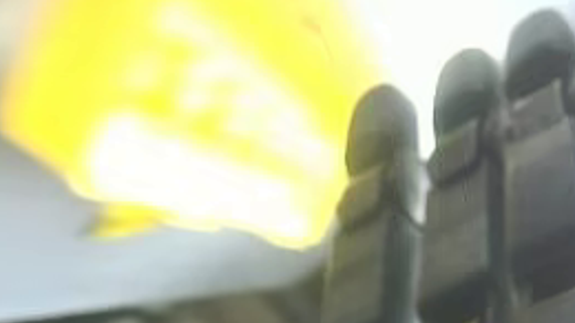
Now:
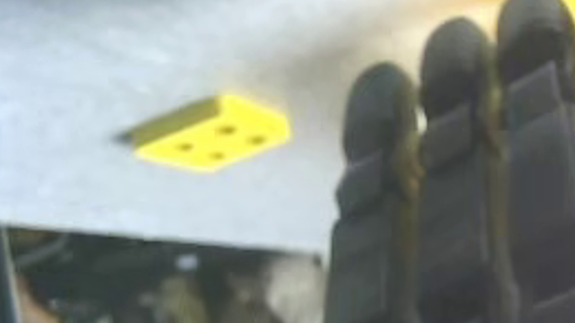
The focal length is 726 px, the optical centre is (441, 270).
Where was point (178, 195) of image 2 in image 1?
out of view
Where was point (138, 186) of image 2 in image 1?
out of view
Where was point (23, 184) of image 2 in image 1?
out of view
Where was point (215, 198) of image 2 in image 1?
out of view
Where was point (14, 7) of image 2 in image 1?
out of view
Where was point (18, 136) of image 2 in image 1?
out of view
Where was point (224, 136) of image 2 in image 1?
out of view
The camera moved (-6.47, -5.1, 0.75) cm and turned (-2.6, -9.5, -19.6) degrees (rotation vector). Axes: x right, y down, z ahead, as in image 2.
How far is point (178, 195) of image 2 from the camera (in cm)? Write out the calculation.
Match in image 1: out of view, so can't triangulate
Estimated depth ≈ 32.9 cm
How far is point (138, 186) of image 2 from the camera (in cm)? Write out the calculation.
Match in image 1: out of view, so can't triangulate
Estimated depth ≈ 30.7 cm
